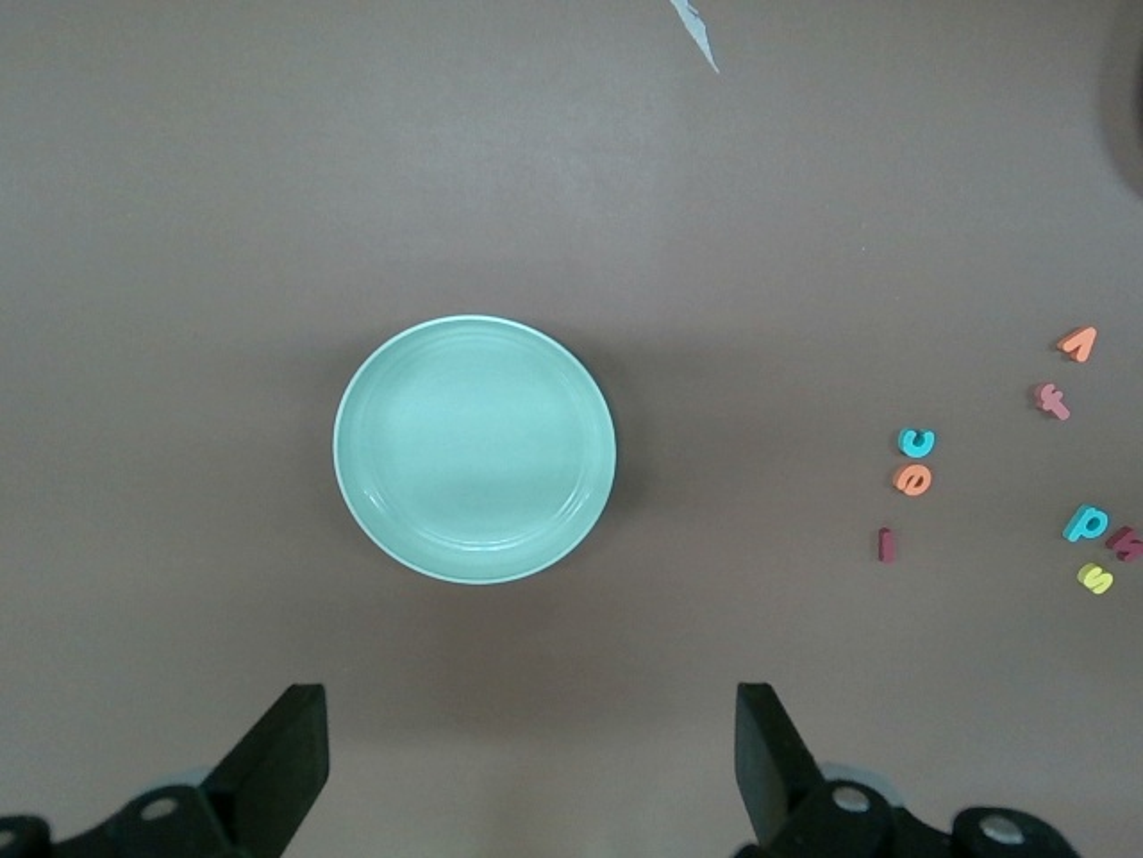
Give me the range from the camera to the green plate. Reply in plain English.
The camera is 50.4 cm from the green plate.
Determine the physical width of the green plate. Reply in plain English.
Close to 19.7 cm.
